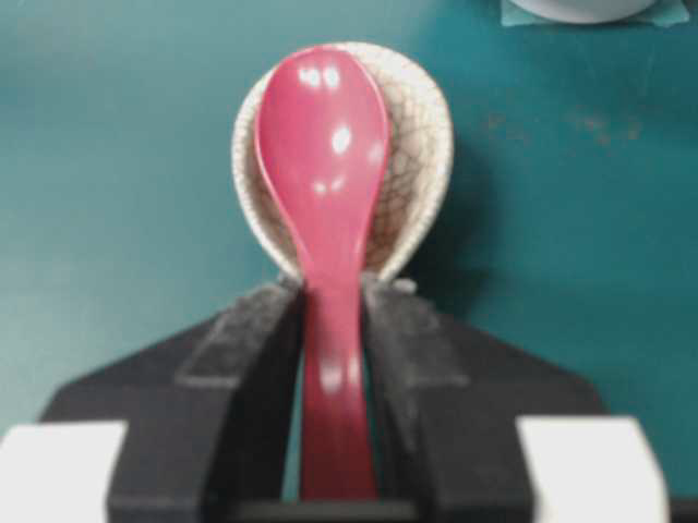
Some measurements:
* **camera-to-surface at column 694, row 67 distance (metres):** 0.237
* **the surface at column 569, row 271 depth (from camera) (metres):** 0.200
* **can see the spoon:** Yes
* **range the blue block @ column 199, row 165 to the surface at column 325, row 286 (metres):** Not in this picture
